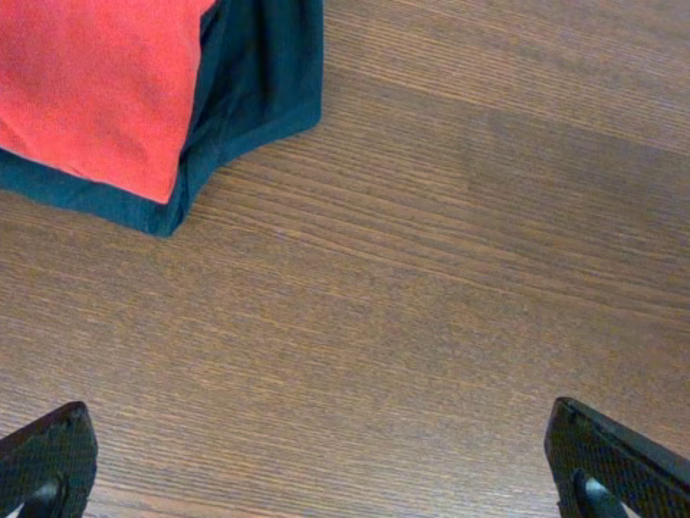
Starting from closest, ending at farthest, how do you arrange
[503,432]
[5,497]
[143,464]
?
[5,497] → [143,464] → [503,432]

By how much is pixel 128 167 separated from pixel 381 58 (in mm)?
169

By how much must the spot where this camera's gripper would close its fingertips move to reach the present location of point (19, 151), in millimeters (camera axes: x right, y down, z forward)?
(-116, -74, 73)

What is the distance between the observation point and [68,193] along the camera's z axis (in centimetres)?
22.4

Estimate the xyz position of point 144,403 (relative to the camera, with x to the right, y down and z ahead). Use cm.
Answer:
(-10.5, 7.6, 23.9)

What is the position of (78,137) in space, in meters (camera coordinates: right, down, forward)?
(-0.096, -0.044, 0.164)

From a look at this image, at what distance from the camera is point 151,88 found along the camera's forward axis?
0.161 m

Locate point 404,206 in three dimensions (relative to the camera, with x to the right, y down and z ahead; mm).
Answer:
(33, -30, 266)

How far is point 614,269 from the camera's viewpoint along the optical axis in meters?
0.273

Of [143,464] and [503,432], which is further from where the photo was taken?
[503,432]

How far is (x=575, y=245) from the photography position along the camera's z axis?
27.3 cm

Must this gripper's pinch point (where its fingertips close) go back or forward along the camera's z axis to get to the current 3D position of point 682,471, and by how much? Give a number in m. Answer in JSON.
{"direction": "back", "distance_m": 0.029}

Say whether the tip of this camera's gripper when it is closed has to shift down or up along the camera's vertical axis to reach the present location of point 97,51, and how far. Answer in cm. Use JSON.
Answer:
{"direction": "up", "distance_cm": 10.5}

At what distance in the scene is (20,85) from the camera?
155 mm

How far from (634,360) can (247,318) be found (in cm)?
21.7

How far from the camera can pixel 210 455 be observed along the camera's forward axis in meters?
0.238

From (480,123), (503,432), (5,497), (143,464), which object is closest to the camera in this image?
(5,497)

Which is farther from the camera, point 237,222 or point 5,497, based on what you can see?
point 237,222

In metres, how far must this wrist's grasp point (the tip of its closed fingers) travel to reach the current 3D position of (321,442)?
0.162

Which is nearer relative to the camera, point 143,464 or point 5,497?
point 5,497

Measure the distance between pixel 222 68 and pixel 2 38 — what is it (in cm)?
11.1

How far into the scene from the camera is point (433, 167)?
27.1 centimetres

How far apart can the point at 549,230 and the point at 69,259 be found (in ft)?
0.880

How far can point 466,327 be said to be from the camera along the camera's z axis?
0.260 metres

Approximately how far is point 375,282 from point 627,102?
191 mm

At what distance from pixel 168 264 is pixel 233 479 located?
118 millimetres

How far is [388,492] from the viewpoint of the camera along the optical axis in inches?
9.63
